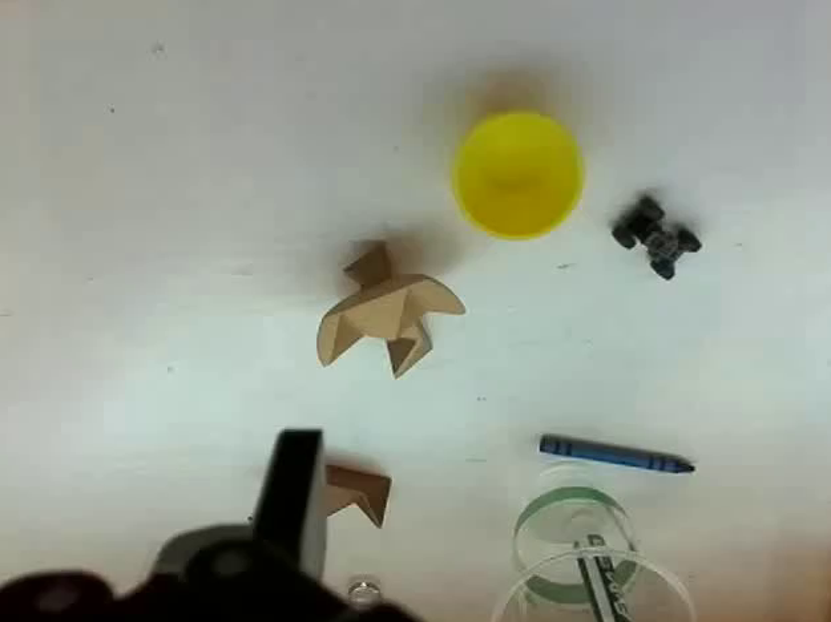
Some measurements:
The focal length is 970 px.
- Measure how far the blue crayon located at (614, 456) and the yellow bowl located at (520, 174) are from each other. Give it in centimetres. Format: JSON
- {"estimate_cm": 17.2}
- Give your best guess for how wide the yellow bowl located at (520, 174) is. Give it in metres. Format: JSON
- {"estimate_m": 0.061}
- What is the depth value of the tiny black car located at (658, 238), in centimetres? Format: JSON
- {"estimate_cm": 47.3}
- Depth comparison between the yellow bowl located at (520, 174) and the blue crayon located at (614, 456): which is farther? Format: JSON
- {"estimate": "blue crayon"}
